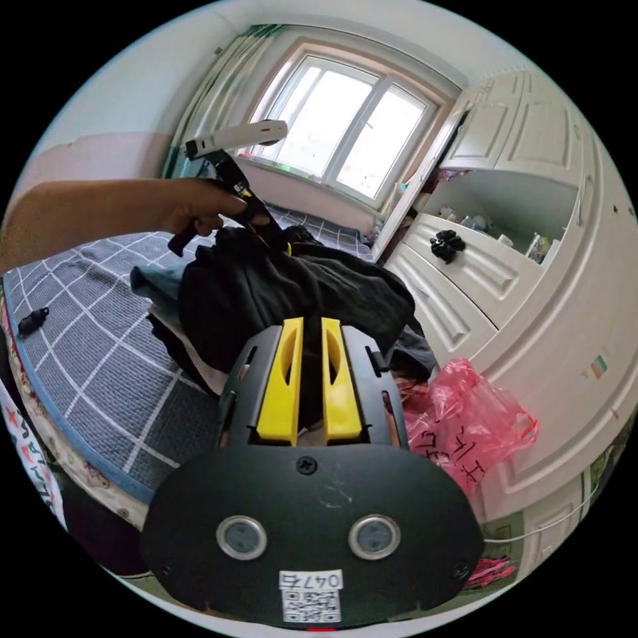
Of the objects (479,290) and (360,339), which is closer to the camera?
(360,339)

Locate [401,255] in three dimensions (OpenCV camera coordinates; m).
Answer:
(0.501, -0.412, 1.043)

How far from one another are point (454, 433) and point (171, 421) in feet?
1.64

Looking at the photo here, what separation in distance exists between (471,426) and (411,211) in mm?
1285

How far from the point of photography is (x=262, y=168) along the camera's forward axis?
130.7 cm

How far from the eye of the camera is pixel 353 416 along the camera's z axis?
6.5 cm

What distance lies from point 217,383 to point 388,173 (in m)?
2.15

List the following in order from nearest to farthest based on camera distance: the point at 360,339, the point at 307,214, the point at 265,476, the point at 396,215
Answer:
the point at 265,476 → the point at 360,339 → the point at 396,215 → the point at 307,214

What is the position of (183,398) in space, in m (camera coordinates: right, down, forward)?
(-0.255, 0.140, 0.274)

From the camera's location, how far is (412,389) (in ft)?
1.25

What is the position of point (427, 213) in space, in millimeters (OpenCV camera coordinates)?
(706, -715, 985)

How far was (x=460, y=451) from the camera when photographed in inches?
8.53

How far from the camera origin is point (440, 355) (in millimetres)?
553

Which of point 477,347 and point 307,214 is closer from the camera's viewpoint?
point 477,347

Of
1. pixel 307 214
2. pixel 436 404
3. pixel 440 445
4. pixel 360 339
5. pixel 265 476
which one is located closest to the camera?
pixel 265 476

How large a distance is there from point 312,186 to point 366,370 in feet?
6.03

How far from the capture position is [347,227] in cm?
167.1

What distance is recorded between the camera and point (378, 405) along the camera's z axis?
67 millimetres

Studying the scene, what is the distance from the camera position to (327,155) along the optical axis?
1383mm

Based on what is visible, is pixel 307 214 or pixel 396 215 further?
pixel 307 214

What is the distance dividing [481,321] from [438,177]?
1047 mm

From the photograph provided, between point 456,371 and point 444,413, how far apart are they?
3.24 inches

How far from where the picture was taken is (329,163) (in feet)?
4.58
